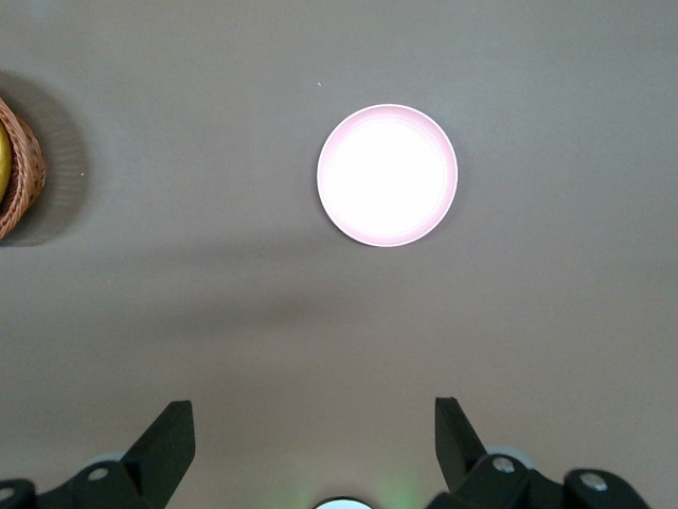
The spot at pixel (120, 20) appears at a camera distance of 56 cm.
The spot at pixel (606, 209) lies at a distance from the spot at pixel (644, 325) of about 20 cm.
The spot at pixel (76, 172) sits 61 cm from the camera.
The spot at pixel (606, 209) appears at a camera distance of 60 cm.
